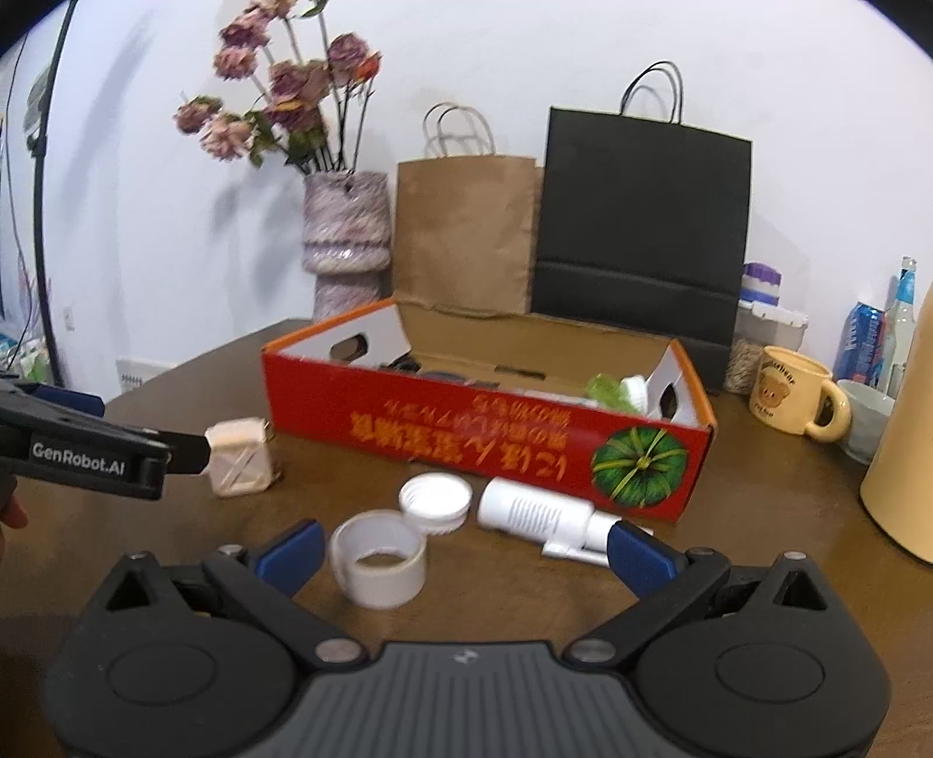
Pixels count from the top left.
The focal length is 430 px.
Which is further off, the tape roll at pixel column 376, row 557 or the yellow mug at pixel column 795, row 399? yellow mug
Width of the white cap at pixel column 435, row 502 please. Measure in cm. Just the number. 4
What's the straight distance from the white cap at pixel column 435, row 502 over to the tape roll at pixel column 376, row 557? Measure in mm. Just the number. 48
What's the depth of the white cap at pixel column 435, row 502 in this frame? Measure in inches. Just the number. 10
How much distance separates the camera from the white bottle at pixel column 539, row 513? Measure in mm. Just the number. 229
